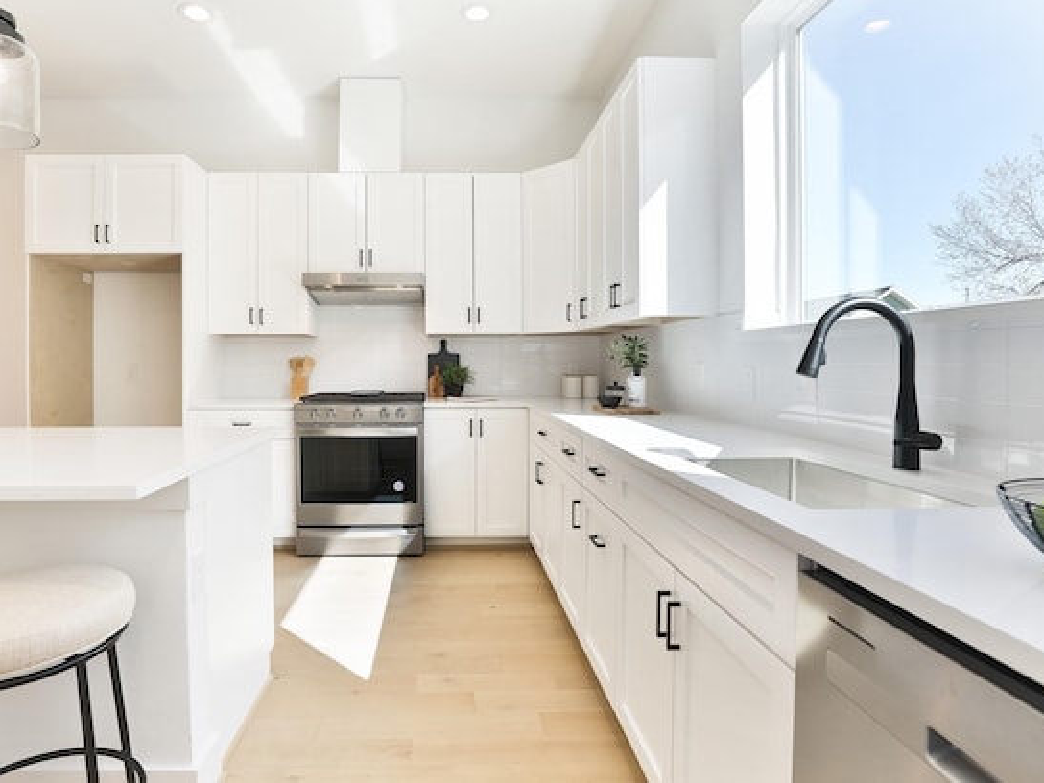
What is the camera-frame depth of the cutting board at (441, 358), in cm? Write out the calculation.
Edges: (442, 338), (442, 375)
True size across the line of sight ≈ 25.0 cm
Size in the image = 375 - 338 = 37 px
Focal length ≈ 570 px
Depth = focal length × true size / size in the image = 570 × 25.0 / 37 = 385.1 cm
